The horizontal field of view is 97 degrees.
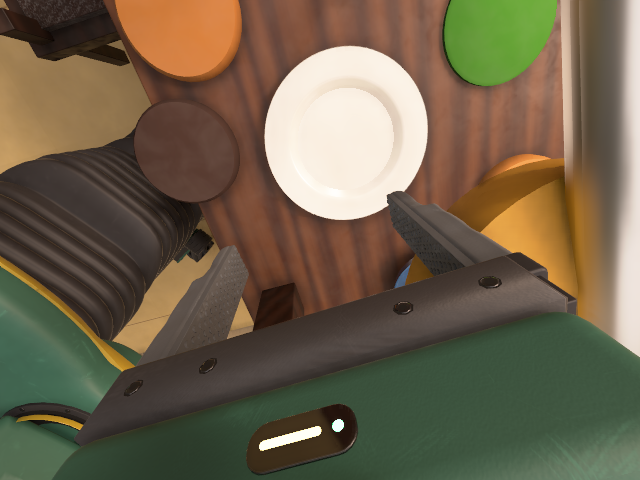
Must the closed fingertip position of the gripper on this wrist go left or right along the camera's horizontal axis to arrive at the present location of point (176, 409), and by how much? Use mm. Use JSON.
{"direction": "left", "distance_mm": 28}

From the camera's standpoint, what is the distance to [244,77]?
42.1 centimetres

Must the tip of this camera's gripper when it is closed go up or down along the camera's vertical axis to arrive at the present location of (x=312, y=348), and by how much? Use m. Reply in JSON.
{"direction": "down", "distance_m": 0.028}

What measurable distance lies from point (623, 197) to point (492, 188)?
0.167 ft

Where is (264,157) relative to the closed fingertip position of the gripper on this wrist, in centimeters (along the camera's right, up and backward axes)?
(-8.9, 13.5, -28.4)

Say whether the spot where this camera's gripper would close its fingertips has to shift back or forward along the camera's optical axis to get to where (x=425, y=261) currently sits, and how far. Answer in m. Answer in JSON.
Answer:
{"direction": "back", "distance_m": 0.053}

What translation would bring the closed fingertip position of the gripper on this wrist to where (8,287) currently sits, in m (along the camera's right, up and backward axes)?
(-0.309, -0.050, -0.098)

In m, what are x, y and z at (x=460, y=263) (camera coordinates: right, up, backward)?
(0.047, -0.008, -0.094)

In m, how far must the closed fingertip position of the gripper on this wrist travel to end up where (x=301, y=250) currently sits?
0.359

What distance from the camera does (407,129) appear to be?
0.448 meters

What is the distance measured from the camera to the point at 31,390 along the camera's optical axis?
0.307 m

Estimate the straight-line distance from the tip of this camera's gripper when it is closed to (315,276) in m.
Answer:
0.389

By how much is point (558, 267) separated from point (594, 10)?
9.4 centimetres

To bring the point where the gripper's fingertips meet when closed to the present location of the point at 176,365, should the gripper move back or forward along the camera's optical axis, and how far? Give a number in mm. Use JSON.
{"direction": "back", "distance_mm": 111}

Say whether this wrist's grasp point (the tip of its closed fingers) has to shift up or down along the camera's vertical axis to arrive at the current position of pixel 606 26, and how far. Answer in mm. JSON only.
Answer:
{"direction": "up", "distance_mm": 65}

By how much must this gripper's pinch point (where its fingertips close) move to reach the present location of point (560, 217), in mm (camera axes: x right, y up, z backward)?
(108, 7, 64)

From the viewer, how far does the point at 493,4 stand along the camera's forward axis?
39.1cm

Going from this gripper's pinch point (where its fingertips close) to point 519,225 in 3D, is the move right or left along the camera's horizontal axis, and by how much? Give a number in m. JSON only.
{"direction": "right", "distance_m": 0.092}

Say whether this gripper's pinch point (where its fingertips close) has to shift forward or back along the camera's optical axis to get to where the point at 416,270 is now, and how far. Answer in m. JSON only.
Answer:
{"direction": "back", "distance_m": 0.021}
